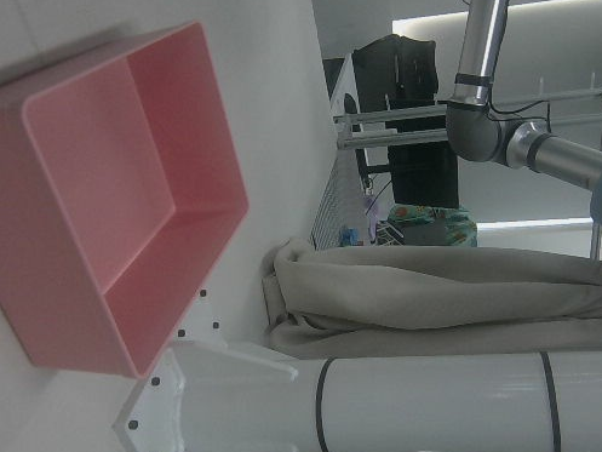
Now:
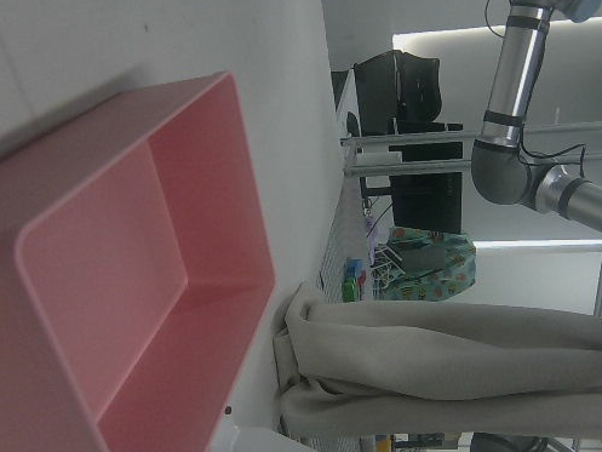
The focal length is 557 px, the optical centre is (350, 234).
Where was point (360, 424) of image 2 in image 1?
[341, 353]
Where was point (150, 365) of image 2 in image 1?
[141, 265]
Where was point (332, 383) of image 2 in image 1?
[316, 319]
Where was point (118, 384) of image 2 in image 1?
[114, 277]
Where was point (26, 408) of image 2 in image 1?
[35, 245]
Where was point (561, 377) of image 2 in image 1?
[521, 306]
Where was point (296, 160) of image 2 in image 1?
[283, 125]
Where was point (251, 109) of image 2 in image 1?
[234, 72]
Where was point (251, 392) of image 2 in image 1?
[240, 319]
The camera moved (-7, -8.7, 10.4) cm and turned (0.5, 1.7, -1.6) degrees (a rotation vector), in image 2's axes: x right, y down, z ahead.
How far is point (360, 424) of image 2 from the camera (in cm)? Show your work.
Match in image 1: (341, 353)
Lens distortion: small
Without the rotation = (341, 353) rotated by (-0.5, -1.7, 1.6) degrees = (321, 358)
Parallax in y = 358 - 424 = -66 px
Pixels from centre = 358 - 234 = 124 px
Depth = (focal length * move down - pixels from centre * move ahead) / parallax = (557 * (-8.7) - 124 * 10.4) / (-66) = (-4845.9 - 1289.6) / (-66) = -6135.5 / (-66) = 93.0 cm
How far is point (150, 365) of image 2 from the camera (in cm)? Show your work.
Match in image 1: (141, 265)
Lens distortion: small
Without the rotation = (141, 265) rotated by (-0.5, -1.7, 1.6) degrees = (121, 264)
Parallax in y = 264 - 365 = -101 px
Pixels from centre = 264 - 234 = 30 px
Depth = (focal length * move down - pixels from centre * move ahead) / parallax = (557 * (-8.7) - 30 * 10.4) / (-101) = (-4845.9 - 312) / (-101) = -5157.9 / (-101) = 51.1 cm
